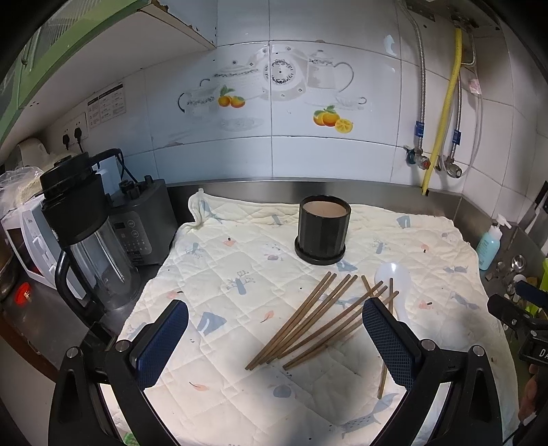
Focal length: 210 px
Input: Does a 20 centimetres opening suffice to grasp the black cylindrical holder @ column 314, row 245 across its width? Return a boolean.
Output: True
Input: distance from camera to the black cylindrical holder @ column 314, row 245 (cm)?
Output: 40.7 centimetres
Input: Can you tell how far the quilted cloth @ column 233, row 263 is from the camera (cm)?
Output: 42.9 centimetres
